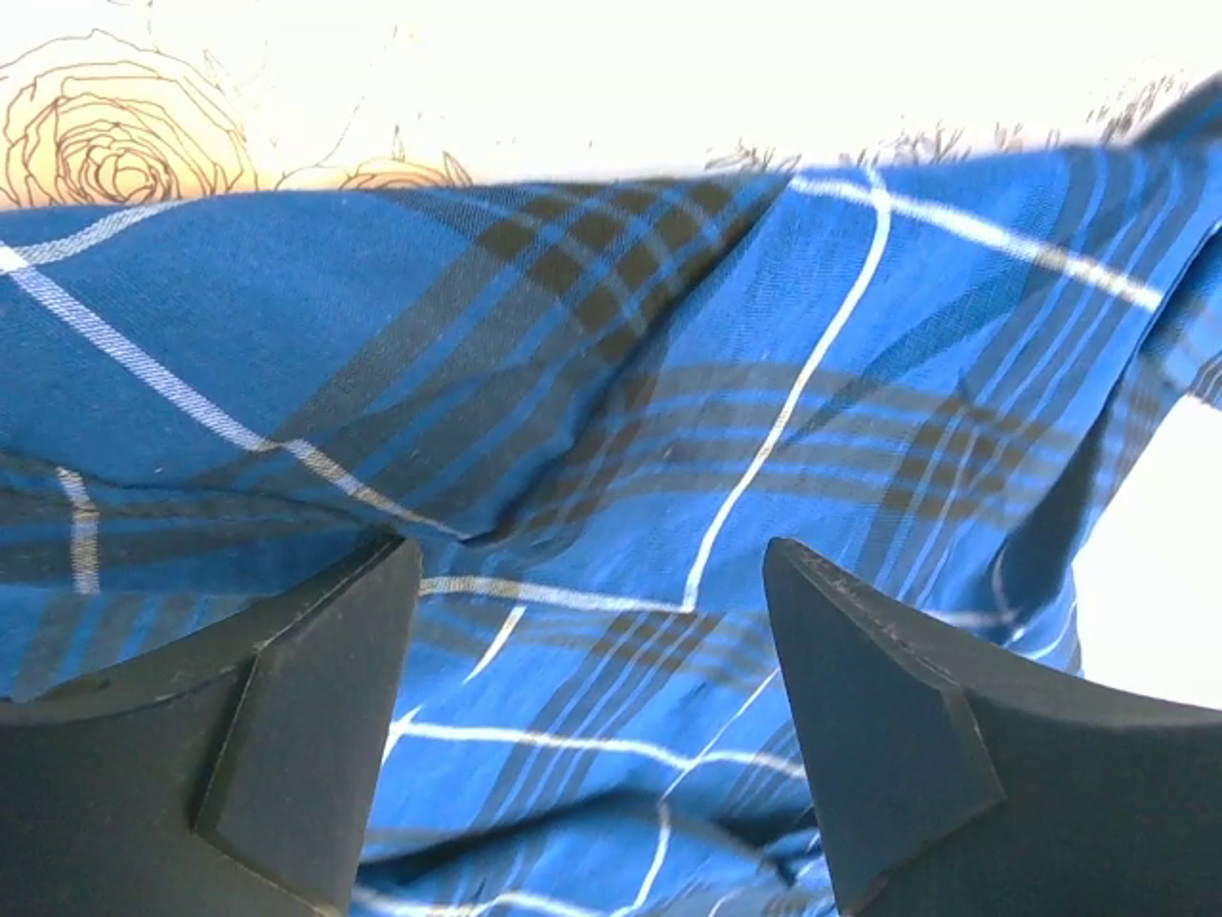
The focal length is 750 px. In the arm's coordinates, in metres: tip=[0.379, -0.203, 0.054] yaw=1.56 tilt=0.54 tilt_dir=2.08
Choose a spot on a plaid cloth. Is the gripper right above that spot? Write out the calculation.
Plaid cloth: pixel (592, 390)
Where the gripper would land: (553, 508)
Offset right in the picture: about 0.010 m
Offset up in the picture: about 0.026 m
Picture right, in the arm's axes = (cos(yaw), sin(yaw)) = (cos(1.56), sin(1.56)) = (0.011, 1.000)
Picture up, in the arm's axes = (-sin(yaw), cos(yaw)) = (-1.000, 0.011)
Move = offset right * picture right + offset up * picture up = 0.010 * (0.011, 1.000) + 0.026 * (-1.000, 0.011) = (-0.026, 0.010) m
Goal = tip + move = (0.379, -0.203) + (-0.026, 0.010) = (0.353, -0.193) m
Length of the move = sqrt((-0.026)^2 + 0.010^2) = 0.028 m
Lined up (within 0.02 m)? 0.028 >= 0.02, so no
